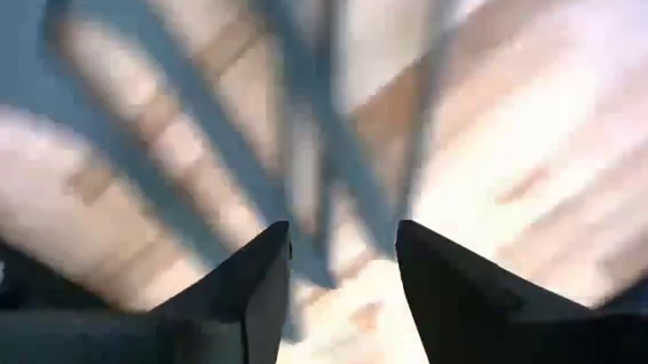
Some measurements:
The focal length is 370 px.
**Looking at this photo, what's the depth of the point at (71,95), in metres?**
0.193 metres.

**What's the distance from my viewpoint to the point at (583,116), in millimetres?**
303 millimetres.

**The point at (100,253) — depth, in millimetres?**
234 millimetres.

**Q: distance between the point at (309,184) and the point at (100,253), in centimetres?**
14.3 centimetres.

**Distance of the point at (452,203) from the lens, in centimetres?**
30.3 centimetres.

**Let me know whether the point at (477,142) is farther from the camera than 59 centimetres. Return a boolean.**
False

